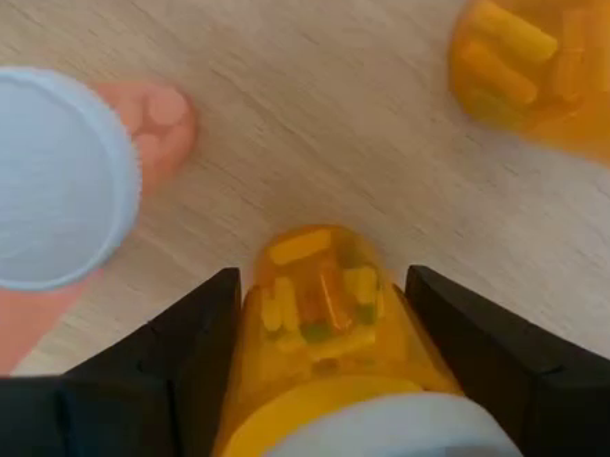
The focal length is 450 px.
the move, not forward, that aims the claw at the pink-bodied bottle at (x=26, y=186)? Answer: 0.042 meters to the left; 0.039 meters up
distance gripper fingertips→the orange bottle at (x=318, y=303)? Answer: 0.026 meters
